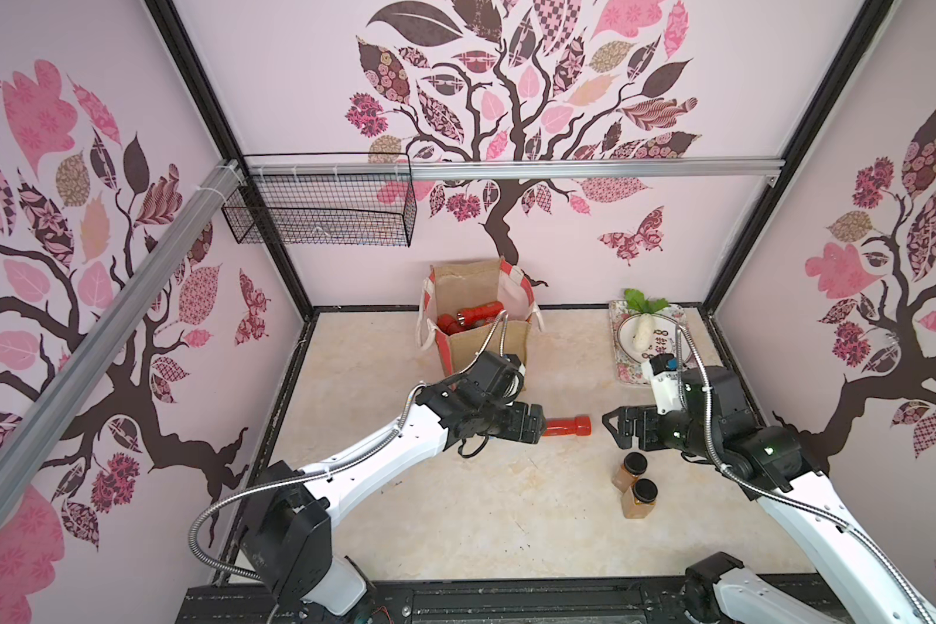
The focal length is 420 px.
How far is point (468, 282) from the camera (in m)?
1.025
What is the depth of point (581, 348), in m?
1.151
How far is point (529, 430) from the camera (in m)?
0.720
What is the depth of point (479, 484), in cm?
90.7
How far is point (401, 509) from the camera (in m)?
0.882
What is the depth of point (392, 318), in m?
1.219
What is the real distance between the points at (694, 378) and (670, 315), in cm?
71.7
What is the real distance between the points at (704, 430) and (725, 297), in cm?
83.9
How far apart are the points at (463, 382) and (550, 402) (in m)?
0.431
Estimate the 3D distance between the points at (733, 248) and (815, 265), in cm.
26.4
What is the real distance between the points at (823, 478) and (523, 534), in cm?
52.8
